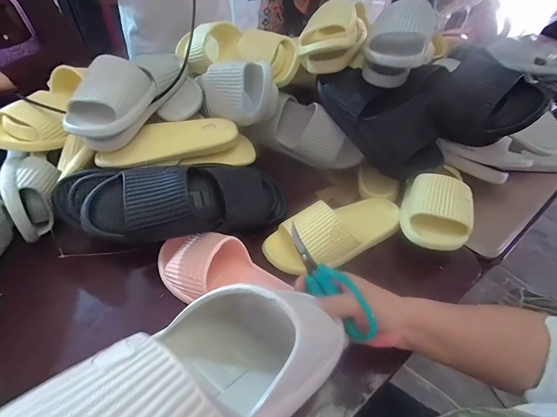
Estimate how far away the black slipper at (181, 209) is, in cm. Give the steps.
Edges: (87, 209), (283, 197)
True span across the view ≈ 30.3 cm
Apparent span = √((283 − 87)² + (209 − 197)²) = 196 px
Focal length ≈ 270 px
Depth = focal length × true span ÷ apparent span = 270 × 30.3 ÷ 196 = 41.7 cm
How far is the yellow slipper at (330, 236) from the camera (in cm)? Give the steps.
Edges: (273, 266), (386, 200)
True span across the view ≈ 21.9 cm
Apparent span = √((386 − 273)² + (266 − 200)²) = 131 px
Depth = focal length × true span ÷ apparent span = 270 × 21.9 ÷ 131 = 45.1 cm
